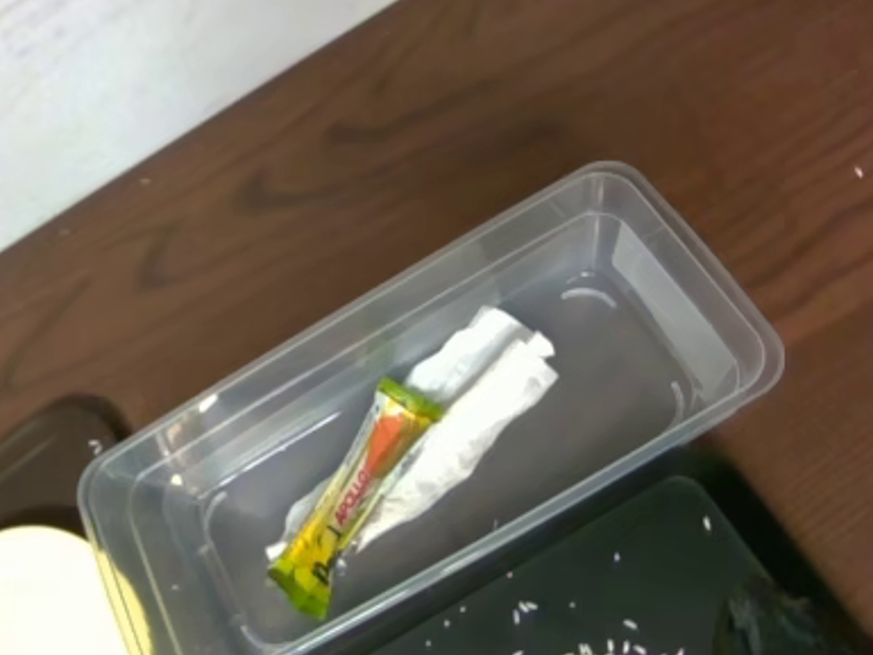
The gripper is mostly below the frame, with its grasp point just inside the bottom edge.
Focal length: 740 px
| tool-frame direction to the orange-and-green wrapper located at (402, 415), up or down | down |
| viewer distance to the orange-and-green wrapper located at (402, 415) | 42.3 centimeters |
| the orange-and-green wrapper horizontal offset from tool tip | 3.2 centimeters right |
